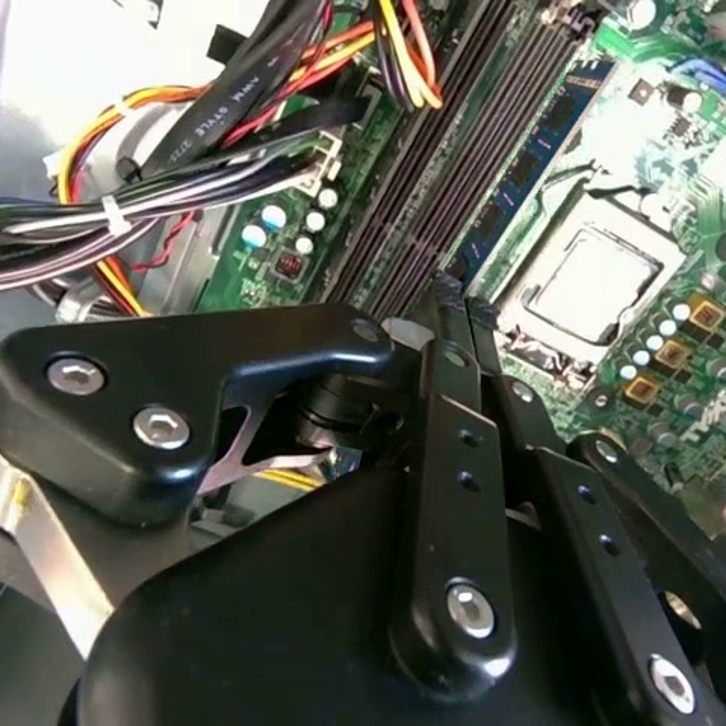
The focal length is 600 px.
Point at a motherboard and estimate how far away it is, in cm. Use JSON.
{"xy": [661, 197], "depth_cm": 19.8}
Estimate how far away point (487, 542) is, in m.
0.074
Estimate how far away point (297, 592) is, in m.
0.064
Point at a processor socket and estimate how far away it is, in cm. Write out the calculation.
Pixel: (601, 263)
Edges: (533, 349), (640, 216)
Size in pixels = √((640 - 533)² + (349 - 216)²) = 171 px
True size ≈ 5.9 cm
Depth = focal length · true size / size in pixels = 600 · 5.9 / 171 = 20.7 cm
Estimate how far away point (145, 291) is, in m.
0.211
